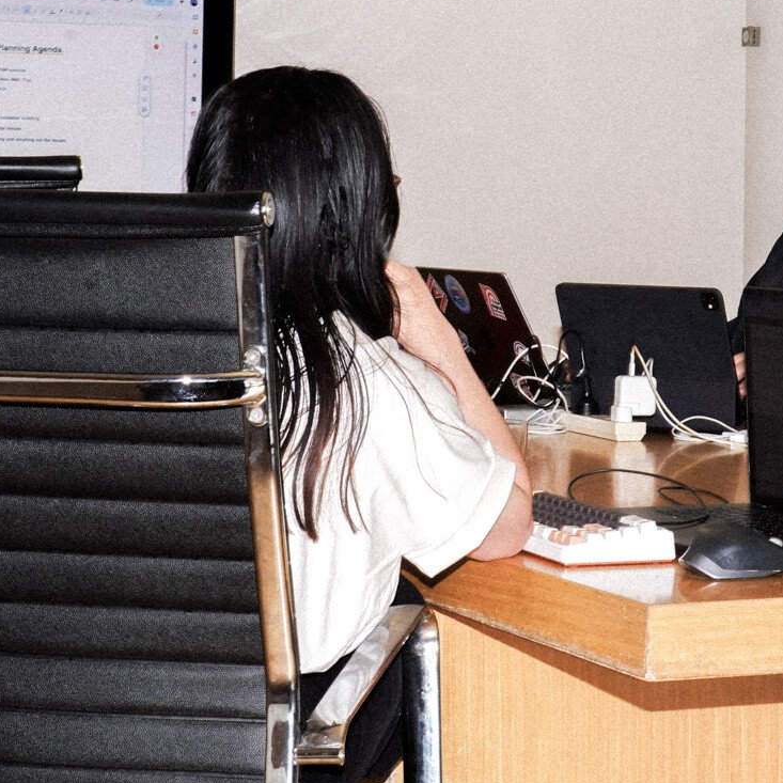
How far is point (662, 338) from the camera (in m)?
3.037
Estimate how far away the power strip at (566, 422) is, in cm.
307.0
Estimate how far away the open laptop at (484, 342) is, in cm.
332.8
